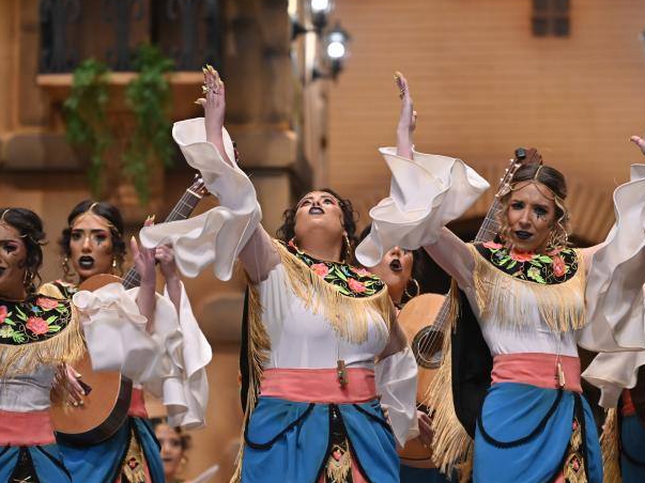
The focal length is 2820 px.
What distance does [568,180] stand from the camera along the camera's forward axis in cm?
2176

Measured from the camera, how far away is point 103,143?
15.1m

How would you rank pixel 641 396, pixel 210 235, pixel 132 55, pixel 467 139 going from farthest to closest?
pixel 467 139, pixel 132 55, pixel 641 396, pixel 210 235

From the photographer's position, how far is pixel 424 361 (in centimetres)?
1068

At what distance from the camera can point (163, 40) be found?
15770 mm

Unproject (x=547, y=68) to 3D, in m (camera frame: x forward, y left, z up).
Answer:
(22.29, -1.77, 1.36)

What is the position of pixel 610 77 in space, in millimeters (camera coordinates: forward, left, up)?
(22177, -2258, 1288)

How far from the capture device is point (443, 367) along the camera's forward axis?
963 cm

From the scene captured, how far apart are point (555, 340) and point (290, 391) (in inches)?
35.2

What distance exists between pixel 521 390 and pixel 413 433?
1059mm

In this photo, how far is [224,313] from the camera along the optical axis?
596 inches

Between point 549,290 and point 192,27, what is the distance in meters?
6.41

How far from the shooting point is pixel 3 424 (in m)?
8.69

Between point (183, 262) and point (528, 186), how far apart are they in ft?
4.61

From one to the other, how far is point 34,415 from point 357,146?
44.4 feet

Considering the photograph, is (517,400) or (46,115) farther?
(46,115)

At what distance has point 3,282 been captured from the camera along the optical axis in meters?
8.95

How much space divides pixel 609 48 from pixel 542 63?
0.54 metres

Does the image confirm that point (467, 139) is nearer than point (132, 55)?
No

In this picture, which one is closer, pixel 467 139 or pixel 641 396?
pixel 641 396

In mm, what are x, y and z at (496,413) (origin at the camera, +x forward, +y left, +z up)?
(8925, -551, -543)

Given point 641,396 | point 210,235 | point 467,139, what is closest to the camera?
point 210,235

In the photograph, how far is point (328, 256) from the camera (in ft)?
30.9
